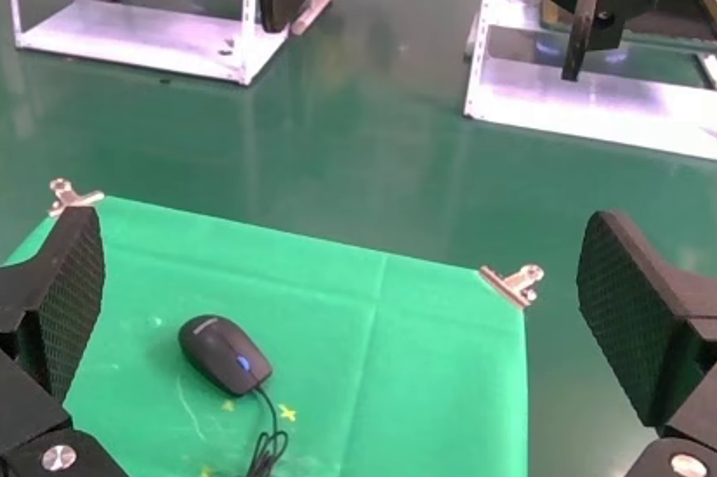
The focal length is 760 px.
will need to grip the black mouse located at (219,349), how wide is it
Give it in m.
Approximately 0.050 metres
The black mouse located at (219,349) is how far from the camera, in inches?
Approximately 27.2 inches
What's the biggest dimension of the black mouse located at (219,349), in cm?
Approximately 8.7 centimetres
